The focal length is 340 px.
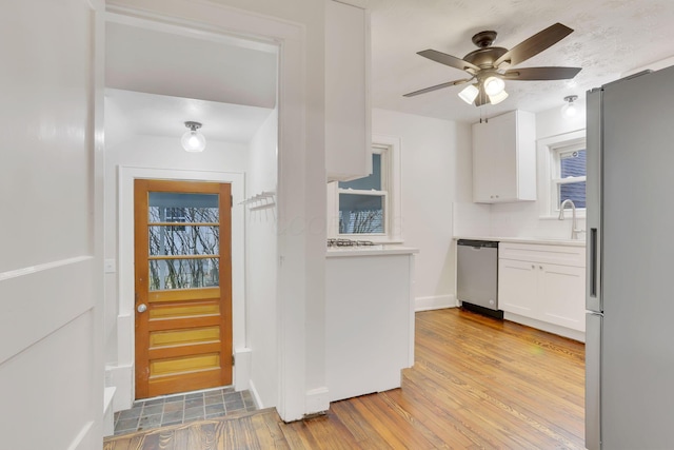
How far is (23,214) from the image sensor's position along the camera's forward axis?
2.44 feet

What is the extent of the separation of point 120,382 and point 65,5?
310cm

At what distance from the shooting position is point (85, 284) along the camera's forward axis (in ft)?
3.40

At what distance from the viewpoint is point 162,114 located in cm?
263

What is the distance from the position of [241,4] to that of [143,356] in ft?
9.96

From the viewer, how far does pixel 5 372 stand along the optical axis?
68cm

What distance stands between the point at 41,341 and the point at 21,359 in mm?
79

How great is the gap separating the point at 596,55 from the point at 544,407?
2.82 m

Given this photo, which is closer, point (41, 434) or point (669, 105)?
point (41, 434)

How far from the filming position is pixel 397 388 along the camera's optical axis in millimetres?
2287

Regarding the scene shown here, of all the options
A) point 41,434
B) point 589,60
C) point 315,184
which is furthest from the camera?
point 589,60

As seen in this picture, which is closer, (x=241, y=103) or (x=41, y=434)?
(x=41, y=434)

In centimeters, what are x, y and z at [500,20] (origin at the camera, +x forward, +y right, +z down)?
(236, 114, -142)

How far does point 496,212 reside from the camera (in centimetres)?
486

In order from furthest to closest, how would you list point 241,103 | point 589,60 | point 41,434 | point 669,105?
point 589,60 > point 241,103 > point 669,105 > point 41,434

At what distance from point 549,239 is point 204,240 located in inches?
143

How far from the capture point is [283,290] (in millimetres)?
1859

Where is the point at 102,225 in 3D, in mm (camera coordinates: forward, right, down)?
(1171, -810, 0)

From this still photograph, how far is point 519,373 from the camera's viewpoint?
253 centimetres

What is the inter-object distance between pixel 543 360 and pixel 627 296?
168 cm

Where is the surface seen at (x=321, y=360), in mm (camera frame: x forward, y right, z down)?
(1930, -87, 774)

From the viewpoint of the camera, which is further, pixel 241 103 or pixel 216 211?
pixel 216 211

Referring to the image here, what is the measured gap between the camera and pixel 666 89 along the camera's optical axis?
1281 millimetres
